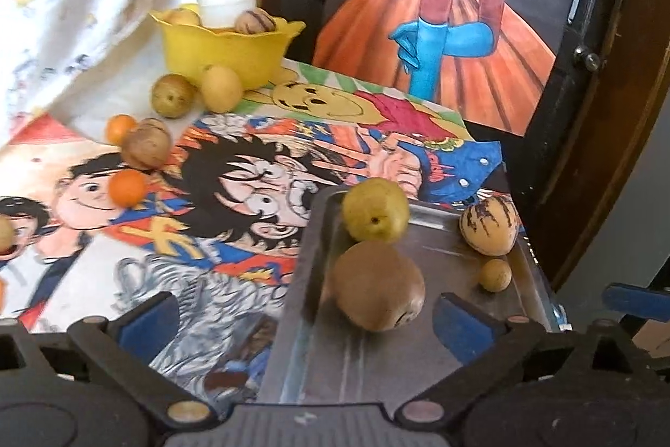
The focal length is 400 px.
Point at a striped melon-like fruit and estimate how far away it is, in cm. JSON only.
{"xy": [489, 225], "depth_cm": 30.4}
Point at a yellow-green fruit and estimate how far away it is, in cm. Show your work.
Position in the image: (375, 207)
Edges: (342, 210), (409, 210)
Size in the image = 409 - 342 = 67 px
Physical size ≈ 5.1 cm
Distance from the camera = focal length × physical size / size in the image = 400 × 5.1 / 67 = 30.4 cm
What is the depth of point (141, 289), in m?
0.226
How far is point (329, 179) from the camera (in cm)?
39.3
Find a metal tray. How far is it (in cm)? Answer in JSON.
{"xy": [322, 358], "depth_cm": 21.7}
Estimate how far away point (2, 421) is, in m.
0.045
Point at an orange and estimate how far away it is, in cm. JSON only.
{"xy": [128, 186], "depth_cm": 28.6}
